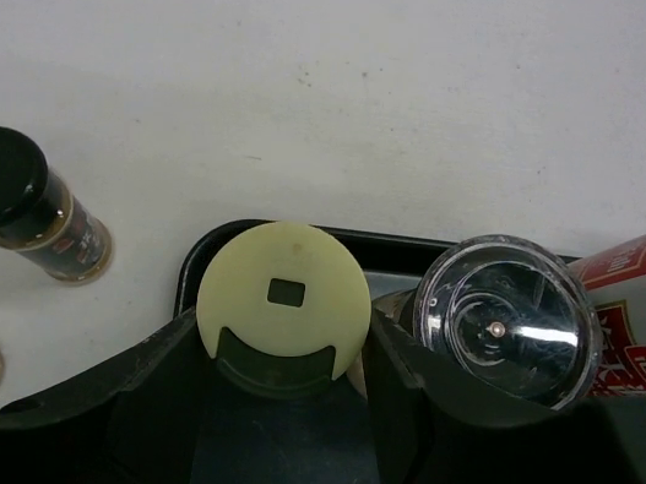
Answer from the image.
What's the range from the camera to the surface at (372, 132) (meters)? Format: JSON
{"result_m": 0.321}
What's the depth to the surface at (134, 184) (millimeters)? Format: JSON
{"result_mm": 285}
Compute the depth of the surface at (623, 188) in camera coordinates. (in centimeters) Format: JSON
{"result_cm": 33.9}
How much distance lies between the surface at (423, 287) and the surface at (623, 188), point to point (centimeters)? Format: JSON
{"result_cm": 25.7}
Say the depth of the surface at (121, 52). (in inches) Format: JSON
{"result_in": 12.2}
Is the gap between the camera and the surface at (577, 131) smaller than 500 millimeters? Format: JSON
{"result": true}
